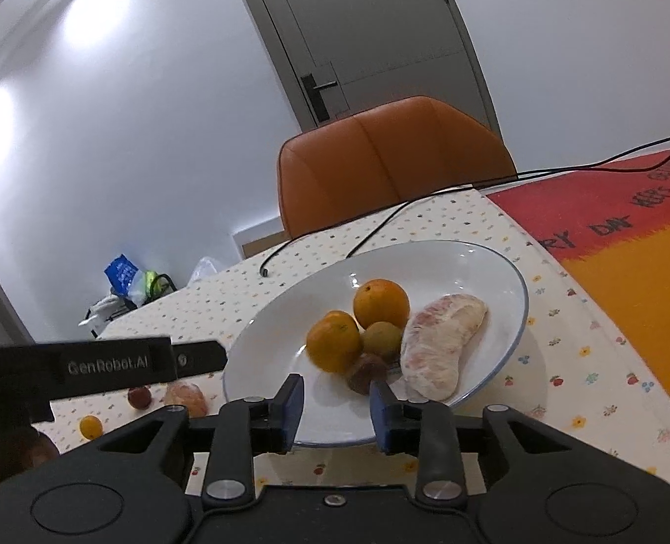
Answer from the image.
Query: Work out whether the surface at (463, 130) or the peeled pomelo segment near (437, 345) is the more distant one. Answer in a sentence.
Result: Between the surface at (463, 130) and the peeled pomelo segment near (437, 345), the more distant from the lens is the surface at (463, 130).
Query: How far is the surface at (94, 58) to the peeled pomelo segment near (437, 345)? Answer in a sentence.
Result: Measured point to point, the surface at (94, 58) and the peeled pomelo segment near (437, 345) are 88.1 inches apart.
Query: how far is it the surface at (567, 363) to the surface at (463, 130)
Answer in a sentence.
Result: The surface at (567, 363) and the surface at (463, 130) are 24.1 inches apart.
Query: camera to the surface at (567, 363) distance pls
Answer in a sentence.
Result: In camera coordinates, the surface at (567, 363) has a depth of 7.0 inches.
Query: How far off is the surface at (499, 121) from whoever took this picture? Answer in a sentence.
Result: Looking through the camera, the surface at (499, 121) is about 60.0 inches away.
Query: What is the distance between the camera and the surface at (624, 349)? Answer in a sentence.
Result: The distance between the lens and the surface at (624, 349) is 6.4 inches.
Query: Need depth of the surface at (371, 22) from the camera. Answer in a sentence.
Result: The surface at (371, 22) lies at roughly 55.0 inches from the camera.
